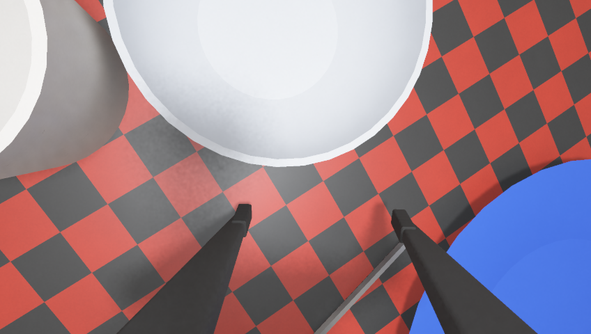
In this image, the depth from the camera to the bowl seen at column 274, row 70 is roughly 16.2 cm.
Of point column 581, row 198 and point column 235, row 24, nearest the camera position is point column 235, row 24.
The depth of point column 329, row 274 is 18.3 cm.
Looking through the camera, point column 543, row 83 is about 20.4 cm away.
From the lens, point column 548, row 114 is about 20.7 cm away.
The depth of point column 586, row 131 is 21.5 cm.
